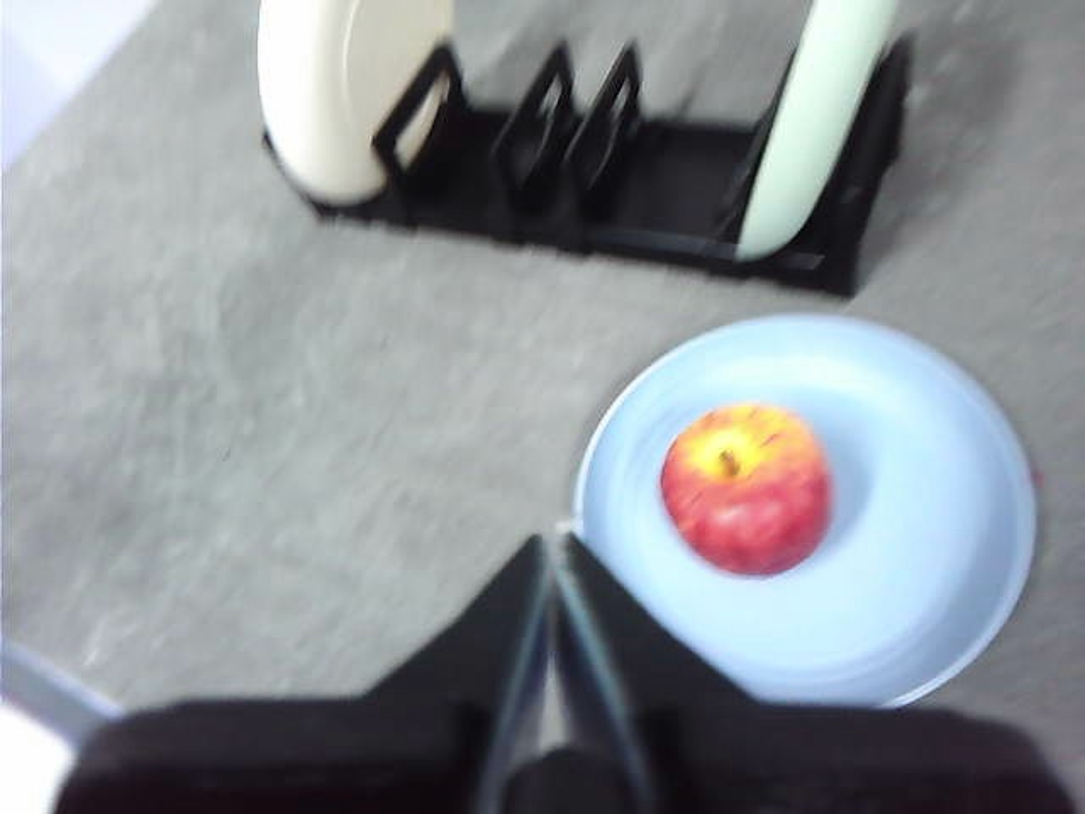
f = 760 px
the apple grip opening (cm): 7.0
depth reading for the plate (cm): 34.2
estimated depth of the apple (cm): 31.3
